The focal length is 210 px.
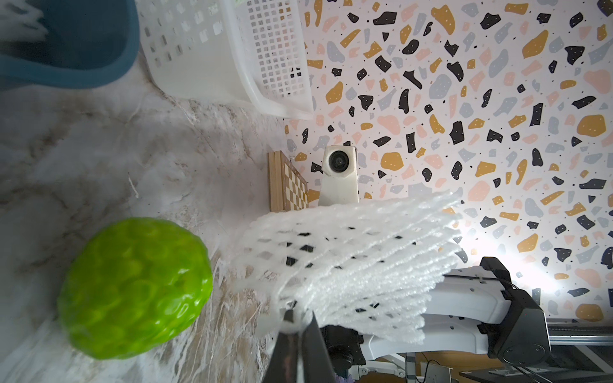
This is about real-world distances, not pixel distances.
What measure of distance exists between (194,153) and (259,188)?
0.525 ft

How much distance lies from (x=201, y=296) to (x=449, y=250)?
14.1 centimetres

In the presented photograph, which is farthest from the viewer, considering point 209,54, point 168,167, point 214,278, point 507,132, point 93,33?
point 507,132

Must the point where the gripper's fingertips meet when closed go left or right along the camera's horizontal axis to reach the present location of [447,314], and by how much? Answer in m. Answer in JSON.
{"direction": "right", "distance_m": 0.216}

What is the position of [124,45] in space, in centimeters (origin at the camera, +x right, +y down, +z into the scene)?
(-8.7, -7.0, 10.5)

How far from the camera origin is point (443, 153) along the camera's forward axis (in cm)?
61.6

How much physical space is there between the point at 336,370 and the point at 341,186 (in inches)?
13.16

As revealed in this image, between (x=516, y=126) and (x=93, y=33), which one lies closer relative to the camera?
(x=93, y=33)

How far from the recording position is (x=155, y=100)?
0.197m

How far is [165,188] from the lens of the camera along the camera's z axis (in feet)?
0.644

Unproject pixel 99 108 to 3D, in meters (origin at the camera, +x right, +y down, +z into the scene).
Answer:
(-0.143, -0.060, 0.151)

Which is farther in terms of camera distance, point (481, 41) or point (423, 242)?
point (481, 41)

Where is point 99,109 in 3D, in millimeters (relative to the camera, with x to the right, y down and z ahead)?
(-142, -59, 150)

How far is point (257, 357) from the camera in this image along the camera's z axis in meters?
0.319

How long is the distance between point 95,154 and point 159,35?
99 millimetres

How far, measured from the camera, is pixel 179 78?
17.9 cm

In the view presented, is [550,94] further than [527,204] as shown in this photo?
No

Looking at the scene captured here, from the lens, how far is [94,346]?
0.347 feet

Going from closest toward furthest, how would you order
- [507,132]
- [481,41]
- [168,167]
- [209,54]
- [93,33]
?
[93,33], [209,54], [168,167], [481,41], [507,132]

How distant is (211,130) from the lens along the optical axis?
27.5 cm

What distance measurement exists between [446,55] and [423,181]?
0.315 meters

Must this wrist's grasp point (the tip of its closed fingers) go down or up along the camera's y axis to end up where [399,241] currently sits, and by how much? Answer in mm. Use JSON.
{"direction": "up", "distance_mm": 32}

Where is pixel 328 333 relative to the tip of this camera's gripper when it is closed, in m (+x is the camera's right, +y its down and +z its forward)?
(0.049, 0.189, 0.315)

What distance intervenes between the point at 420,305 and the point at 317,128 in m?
0.591

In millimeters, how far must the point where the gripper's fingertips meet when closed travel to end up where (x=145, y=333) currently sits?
82

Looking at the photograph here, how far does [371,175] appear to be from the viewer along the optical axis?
65.7 centimetres

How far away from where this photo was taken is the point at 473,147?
603mm
